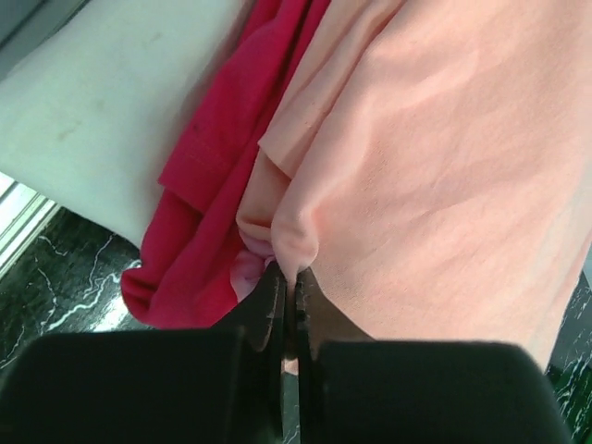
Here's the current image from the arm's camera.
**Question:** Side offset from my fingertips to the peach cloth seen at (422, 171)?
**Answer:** About 5.6 cm to the right.

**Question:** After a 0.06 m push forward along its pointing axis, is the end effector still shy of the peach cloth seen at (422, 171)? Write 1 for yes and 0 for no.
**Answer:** 0

